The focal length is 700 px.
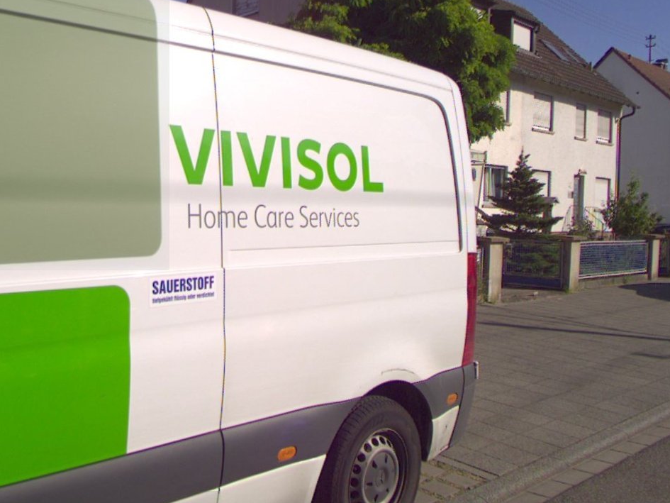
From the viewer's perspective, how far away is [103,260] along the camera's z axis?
7.13 feet

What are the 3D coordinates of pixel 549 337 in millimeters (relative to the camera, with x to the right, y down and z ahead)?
(2452, 952, 8935)

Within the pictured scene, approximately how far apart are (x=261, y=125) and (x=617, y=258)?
47.9 feet

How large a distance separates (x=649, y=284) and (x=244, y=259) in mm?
14372

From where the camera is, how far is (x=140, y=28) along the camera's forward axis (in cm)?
230

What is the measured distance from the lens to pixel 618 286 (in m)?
14.7

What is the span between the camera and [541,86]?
86.7 feet

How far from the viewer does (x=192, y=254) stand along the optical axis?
8.15ft

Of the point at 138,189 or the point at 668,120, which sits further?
the point at 668,120

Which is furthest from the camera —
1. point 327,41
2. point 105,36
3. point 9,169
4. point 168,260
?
point 327,41

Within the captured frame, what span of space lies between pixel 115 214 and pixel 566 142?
27644 mm

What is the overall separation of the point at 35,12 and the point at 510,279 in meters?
13.5

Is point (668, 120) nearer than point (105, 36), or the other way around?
point (105, 36)

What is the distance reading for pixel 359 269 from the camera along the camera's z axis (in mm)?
3130

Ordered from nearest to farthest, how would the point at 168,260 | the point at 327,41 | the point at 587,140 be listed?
the point at 168,260 → the point at 327,41 → the point at 587,140

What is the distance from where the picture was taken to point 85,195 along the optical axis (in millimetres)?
2122

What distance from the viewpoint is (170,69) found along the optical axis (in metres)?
2.41

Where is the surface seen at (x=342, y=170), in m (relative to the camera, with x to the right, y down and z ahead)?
(0.02, -0.34, 3.09)

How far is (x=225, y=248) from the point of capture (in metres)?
2.55

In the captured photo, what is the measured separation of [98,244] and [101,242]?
1 cm

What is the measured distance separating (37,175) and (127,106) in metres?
0.39

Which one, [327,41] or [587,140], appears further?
[587,140]

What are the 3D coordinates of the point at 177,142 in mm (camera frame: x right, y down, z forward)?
(-559, -370, 2428)
